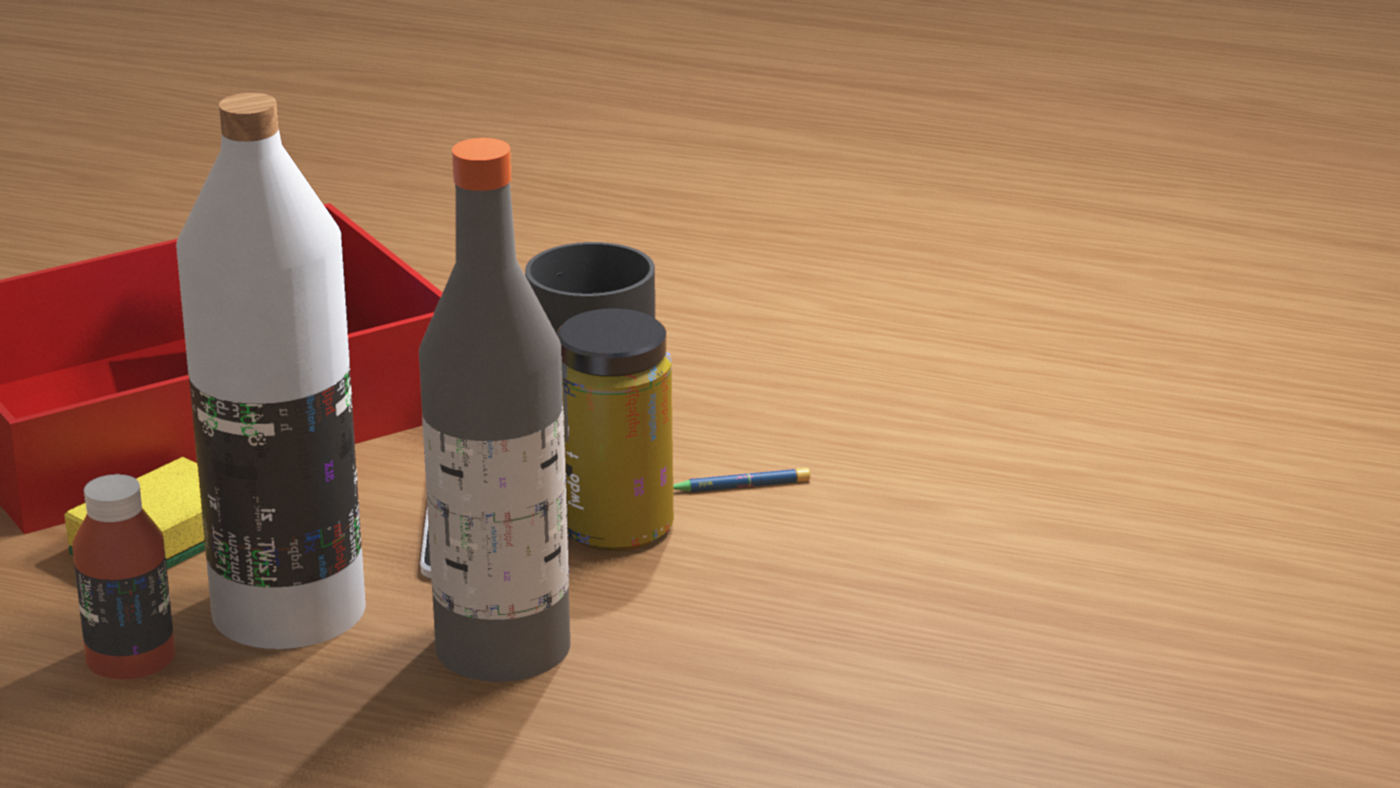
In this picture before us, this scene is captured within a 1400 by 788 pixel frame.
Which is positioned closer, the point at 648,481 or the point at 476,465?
the point at 476,465

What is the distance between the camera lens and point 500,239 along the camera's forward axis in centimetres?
157.8

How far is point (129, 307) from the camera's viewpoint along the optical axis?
202.4 centimetres

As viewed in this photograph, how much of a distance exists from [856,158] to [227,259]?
83.2 centimetres

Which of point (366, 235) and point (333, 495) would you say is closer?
point (333, 495)

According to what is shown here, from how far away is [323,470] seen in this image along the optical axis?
1.666m

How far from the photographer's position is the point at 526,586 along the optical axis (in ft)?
5.407

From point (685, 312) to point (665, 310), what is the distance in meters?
0.014

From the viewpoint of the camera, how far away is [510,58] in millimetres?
2538

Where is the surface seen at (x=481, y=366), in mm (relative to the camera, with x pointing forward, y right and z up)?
(1587, -114, 14)

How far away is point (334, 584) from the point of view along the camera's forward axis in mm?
1701

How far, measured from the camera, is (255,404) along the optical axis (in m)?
1.634

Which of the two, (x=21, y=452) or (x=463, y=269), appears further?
(x=21, y=452)

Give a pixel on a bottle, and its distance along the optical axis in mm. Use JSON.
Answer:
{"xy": [122, 583], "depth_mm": 1649}

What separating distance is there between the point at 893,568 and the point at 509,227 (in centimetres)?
34.6

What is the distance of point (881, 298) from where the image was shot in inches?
83.09

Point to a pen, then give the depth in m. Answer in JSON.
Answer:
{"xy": [744, 480], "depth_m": 1.863}

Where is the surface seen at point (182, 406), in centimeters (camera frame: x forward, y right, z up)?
(184.6, -31.5, -0.8)

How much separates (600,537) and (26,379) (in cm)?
45.1
